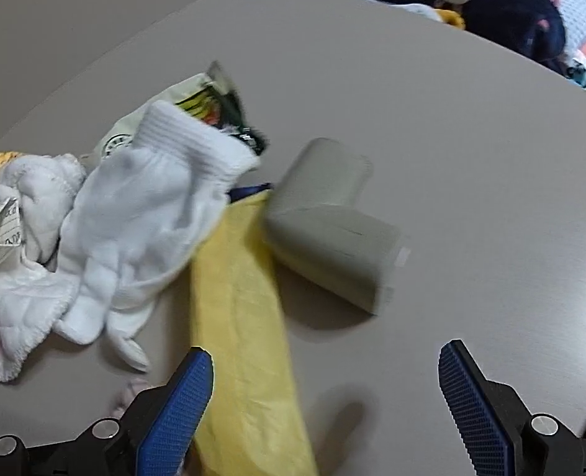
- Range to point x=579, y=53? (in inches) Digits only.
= 20.4
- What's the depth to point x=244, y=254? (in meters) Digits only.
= 0.161
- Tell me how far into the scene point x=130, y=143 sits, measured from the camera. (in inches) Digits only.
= 7.4
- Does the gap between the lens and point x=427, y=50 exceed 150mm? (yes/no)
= Yes.
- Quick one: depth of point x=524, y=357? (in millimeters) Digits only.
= 137
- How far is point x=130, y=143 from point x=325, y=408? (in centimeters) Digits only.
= 16.1
